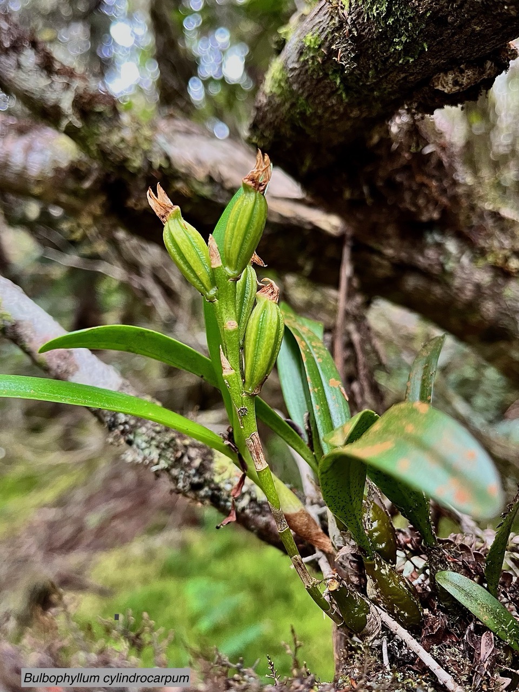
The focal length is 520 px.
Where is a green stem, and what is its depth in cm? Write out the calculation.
Pixel: (253, 436)
Opposite edges: (217, 270), (336, 621)
Apparent size = √((336 − 217)² + (621 − 270)²) = 371 px
Physical size ≈ 8.2 cm
Depth = focal length × physical size / apparent size = 520 × 8.2 / 371 = 11.5 cm
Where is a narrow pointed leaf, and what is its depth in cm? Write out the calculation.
Pixel: (391, 484)
Opposite edges: (424, 541), (430, 340)
Apparent size = √((430 − 424)² + (541 − 340)²) = 201 px
Physical size ≈ 5.2 cm
Depth = focal length × physical size / apparent size = 520 × 5.2 / 201 = 13.5 cm
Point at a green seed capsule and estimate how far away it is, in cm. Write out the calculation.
Pixel: (246, 219)
Opposite edges: (230, 277), (265, 155)
Apparent size = √((265 − 230)² + (277 − 155)²) = 127 px
Physical size ≈ 2.7 cm
Depth = focal length × physical size / apparent size = 520 × 2.7 / 127 = 11.1 cm
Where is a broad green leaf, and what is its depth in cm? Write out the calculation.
Pixel: (170, 358)
Opposite edges: (62, 335), (311, 453)
Apparent size = √((311 − 62)² + (453 − 335)²) = 276 px
Physical size ≈ 7.3 cm
Depth = focal length × physical size / apparent size = 520 × 7.3 / 276 = 13.8 cm
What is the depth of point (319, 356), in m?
0.156
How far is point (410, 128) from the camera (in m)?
0.204
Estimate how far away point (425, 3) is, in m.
0.123
